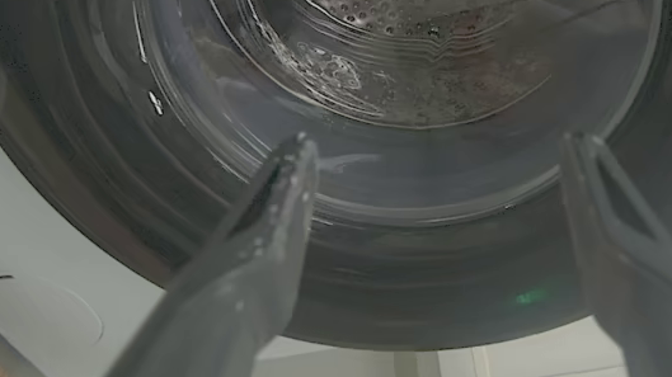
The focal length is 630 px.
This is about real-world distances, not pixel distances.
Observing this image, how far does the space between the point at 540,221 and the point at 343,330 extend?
168 millimetres

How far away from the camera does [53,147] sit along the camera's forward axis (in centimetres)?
42.8

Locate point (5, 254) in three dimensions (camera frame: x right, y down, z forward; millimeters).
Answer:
(-266, 52, 568)

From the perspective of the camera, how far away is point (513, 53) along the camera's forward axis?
42.1cm

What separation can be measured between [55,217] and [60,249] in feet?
0.12

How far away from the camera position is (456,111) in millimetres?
460

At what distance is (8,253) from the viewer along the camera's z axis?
1.862 ft

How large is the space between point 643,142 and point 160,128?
317 mm

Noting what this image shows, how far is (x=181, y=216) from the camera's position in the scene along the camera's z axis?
45.8 centimetres

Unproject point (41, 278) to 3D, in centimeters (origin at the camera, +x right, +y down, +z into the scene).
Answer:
(-24.3, 7.3, 58.1)

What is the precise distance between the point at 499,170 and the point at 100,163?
0.27 m

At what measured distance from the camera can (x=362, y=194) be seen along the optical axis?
18.55 inches

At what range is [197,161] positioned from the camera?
449 millimetres

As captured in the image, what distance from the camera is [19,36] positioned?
0.39 metres

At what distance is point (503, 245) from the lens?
44.3cm

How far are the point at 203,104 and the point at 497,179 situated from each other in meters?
0.21

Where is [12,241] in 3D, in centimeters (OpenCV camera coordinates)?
(-25.6, 4.1, 55.6)

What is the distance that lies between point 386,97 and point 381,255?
0.12m
